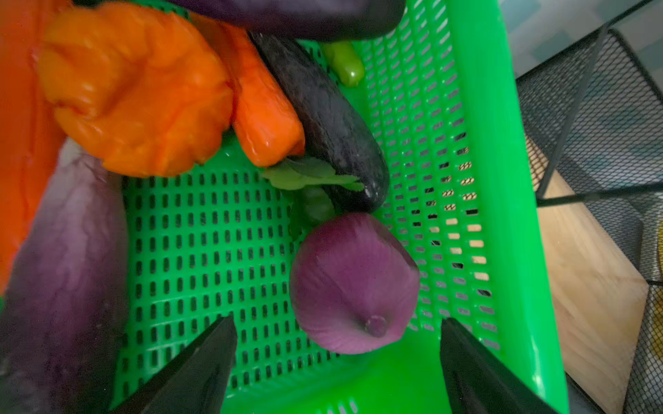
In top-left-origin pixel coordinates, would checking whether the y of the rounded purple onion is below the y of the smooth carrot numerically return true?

No.

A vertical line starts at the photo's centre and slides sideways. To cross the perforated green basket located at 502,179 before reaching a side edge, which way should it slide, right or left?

Right.

